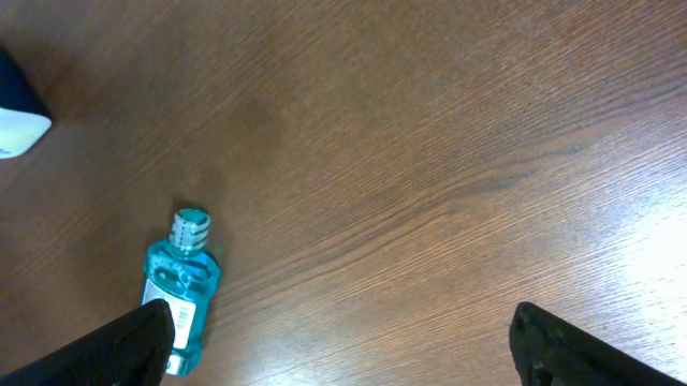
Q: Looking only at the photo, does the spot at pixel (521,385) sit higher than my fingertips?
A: No.
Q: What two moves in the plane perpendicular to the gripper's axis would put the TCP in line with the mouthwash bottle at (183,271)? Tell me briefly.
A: Shift 5.8 inches to the left and 5.1 inches down.
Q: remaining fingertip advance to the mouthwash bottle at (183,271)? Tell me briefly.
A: It's 7.4 inches.
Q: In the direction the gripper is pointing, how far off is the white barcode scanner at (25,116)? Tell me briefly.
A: The white barcode scanner at (25,116): 10.6 inches.
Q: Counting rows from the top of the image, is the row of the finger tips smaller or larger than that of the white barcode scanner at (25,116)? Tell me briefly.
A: The row number is larger for the finger tips.
